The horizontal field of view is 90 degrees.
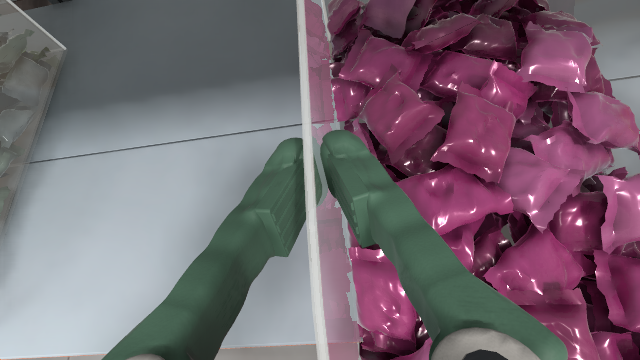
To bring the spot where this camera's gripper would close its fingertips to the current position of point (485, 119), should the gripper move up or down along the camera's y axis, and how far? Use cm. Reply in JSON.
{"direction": "up", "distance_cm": 2.5}

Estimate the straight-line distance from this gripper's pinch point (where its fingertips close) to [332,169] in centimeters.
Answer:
2.3

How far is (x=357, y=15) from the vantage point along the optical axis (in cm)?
25.4

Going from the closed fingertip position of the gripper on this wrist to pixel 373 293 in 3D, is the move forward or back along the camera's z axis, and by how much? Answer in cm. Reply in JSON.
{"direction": "forward", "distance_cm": 3.4}

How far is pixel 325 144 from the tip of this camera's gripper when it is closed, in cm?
1.7

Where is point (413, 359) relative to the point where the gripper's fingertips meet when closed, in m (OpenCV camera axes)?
(0.043, 0.091, 0.016)

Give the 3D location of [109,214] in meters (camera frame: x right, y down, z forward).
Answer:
(-0.193, 0.032, 0.297)

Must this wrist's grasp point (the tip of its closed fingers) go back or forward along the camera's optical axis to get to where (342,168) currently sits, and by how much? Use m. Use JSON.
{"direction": "back", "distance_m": 0.027}

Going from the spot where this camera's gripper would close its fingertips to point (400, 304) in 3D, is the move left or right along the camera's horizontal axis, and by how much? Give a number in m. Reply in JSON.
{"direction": "right", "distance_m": 0.040}

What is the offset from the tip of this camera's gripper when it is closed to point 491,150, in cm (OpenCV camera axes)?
(8.7, -0.8, 3.1)

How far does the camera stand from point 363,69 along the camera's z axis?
0.699 feet

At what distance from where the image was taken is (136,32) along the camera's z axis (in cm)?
39.1

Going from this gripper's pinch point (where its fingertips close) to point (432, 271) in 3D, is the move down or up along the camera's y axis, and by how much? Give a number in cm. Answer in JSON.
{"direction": "down", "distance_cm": 2.7}

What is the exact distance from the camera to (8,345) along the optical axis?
0.265 meters

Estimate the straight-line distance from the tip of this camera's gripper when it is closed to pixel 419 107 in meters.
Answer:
0.076

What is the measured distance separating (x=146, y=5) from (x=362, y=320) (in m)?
0.447

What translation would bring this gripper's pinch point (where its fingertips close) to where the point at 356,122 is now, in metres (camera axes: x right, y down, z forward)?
(0.023, -0.031, 0.080)

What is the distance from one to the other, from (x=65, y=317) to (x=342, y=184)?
0.956ft

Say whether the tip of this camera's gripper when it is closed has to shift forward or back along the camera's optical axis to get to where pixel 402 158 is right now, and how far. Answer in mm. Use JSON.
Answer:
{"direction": "forward", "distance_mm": 58}

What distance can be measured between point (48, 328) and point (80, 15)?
1.256ft
